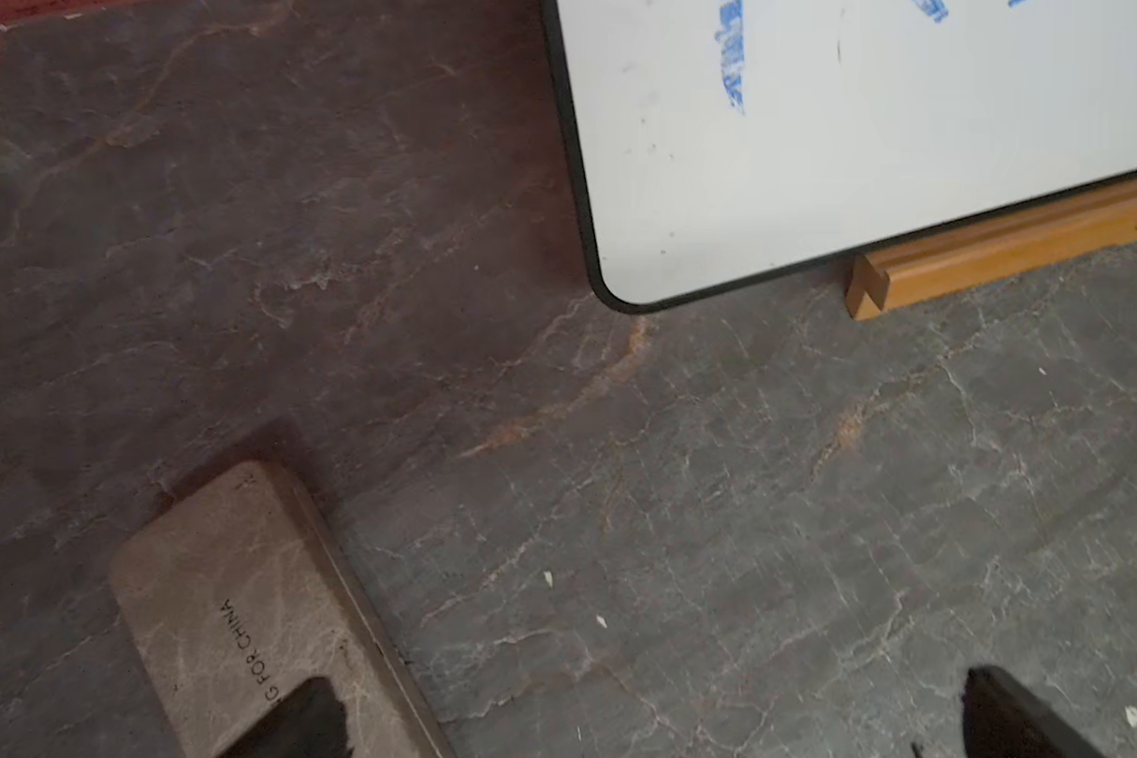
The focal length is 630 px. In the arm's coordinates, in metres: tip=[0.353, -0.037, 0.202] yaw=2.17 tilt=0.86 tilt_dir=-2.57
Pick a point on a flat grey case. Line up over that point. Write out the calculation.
Flat grey case: at (287, 644)
Going straight down, the gripper lands at: (639, 649)
Error right in the image: about -0.131 m
Error up in the image: about 0.003 m
Image right, in the arm's axes = (cos(yaw), sin(yaw)) = (cos(2.17), sin(2.17)) = (-0.564, 0.826)
Image up, in the arm's axes = (-sin(yaw), cos(yaw)) = (-0.826, -0.564)
Move = error right * image right + error up * image up = -0.131 * (-0.564, 0.826) + 0.003 * (-0.826, -0.564) = (0.071, -0.110) m
Target = tip + move = (0.353, -0.037) + (0.071, -0.110) = (0.424, -0.147) m
Distance to move = sqrt(0.071^2 + (-0.110)^2) = 0.131 m
Lined up to begin with (within 0.02 m)? 0.131 >= 0.02, so no
